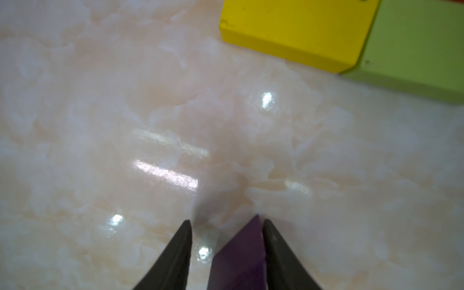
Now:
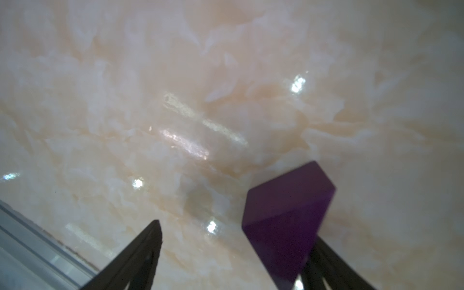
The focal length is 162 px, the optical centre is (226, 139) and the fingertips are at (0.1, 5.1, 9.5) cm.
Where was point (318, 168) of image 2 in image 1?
[259, 224]
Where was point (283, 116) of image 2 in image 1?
[226, 179]
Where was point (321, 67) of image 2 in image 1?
[250, 136]
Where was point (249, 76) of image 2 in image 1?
[191, 148]
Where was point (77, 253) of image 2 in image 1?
out of view
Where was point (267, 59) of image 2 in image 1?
[205, 133]
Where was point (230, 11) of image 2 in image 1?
[166, 95]
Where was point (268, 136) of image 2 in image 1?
[217, 197]
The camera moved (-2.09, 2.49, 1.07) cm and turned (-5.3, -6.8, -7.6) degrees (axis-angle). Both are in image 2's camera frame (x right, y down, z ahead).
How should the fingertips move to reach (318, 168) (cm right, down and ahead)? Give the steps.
Same point in image 1: (259, 224)
Lens distortion: small
Corrected for the turn = (259, 224) rotated by (5.3, 6.8, 7.6) degrees = (267, 212)
Shift in x = 267 − 318 = -51 px
Pixels from centre = 267 − 226 = 41 px
Depth = (focal length × move right − pixels from centre × move ahead) / shift = (162 × (-2.09) − 41 × 1.07) / (-51) = (-338.58 − 43.87) / (-51) = -382.45 / (-51) = 7.5 cm
Right of the camera = (x − centre x) × depth / focal length = (318 − 226) × 7.5 / 162 = 4.3 cm
Down from the camera = (y − centre y) × depth / focal length = (168 − 139) × 7.5 / 162 = 1.3 cm
Offset = (right, down, depth) − fingertips = (4.3, 1.3, 7.5) − (0.1, 5.1, 9.5) = (4.2, -3.8, -2.0) cm
Between the fingers? no
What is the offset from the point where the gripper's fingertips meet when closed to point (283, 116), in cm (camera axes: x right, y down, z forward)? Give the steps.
Same point in image 1: (226, 179)
Lens distortion: small, but non-square pixels can throw off triangulation
Depth by eye ≈ 8.6 cm
Right of the camera = (x − centre x) × depth / focal length = (283 − 226) × 8.6 / 162 = 3.0 cm
Down from the camera = (y − centre y) × depth / focal length = (116 − 139) × 8.6 / 162 = -1.2 cm
Offset = (right, down, depth) − fingertips = (3.0, -1.2, 8.6) − (0.1, 5.1, 9.5) = (2.9, -6.3, -0.9) cm
Between the fingers? no
